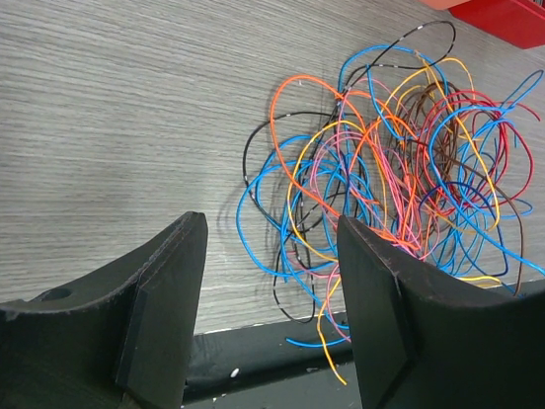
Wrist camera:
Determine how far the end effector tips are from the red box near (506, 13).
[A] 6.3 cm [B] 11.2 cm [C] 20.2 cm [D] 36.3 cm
D
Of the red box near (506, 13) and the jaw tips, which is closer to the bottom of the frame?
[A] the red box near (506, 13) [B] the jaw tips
B
